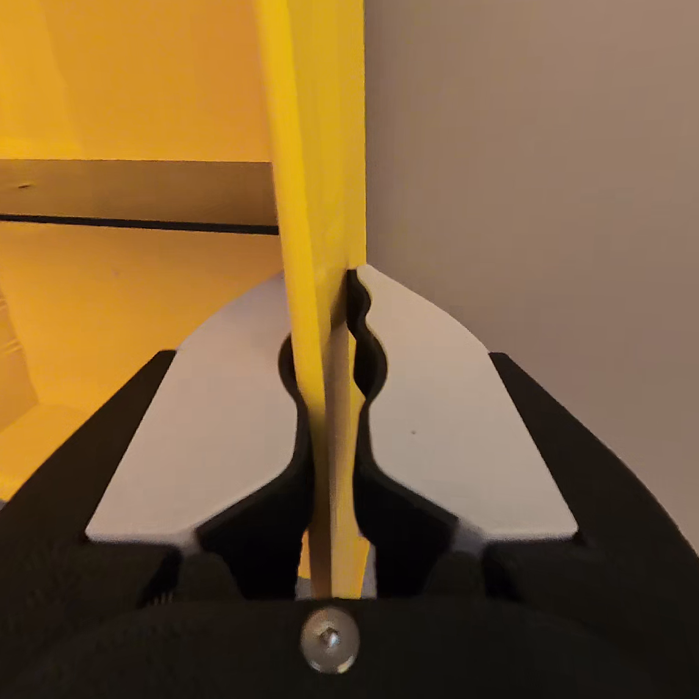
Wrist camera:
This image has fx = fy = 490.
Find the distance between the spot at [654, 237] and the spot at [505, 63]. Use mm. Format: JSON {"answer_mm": 74}
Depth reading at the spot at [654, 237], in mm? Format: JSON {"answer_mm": 159}
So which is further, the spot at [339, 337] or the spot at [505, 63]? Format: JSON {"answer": "spot at [505, 63]"}
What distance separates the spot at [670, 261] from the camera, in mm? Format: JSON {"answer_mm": 161}
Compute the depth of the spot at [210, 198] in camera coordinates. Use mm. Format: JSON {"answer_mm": 133}
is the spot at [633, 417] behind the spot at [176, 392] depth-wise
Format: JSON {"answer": true}
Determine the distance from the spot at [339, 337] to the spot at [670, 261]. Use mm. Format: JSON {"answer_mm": 118}
